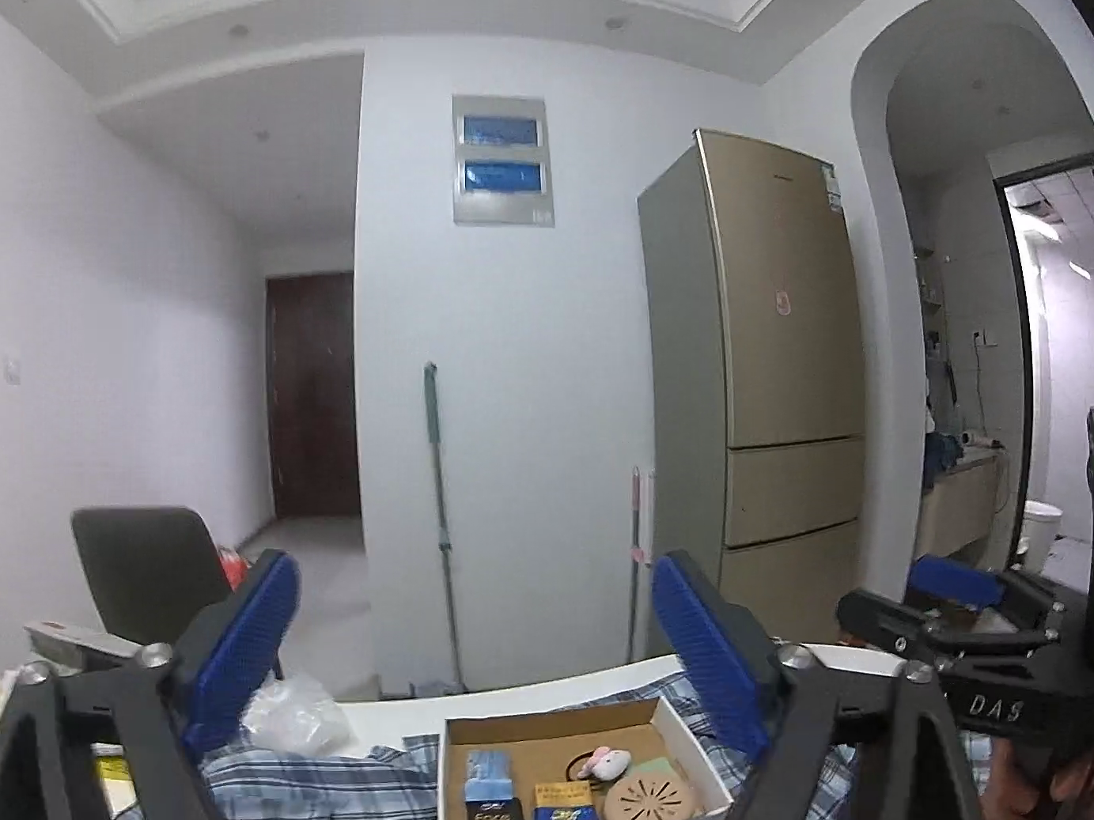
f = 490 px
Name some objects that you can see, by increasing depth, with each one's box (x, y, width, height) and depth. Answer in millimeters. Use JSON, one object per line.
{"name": "clear plastic bag", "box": [240, 672, 112, 84], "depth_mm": 412}
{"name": "black office chair", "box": [71, 507, 161, 137], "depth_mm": 801}
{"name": "gold refrigerator", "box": [638, 130, 227, 511], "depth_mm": 1039}

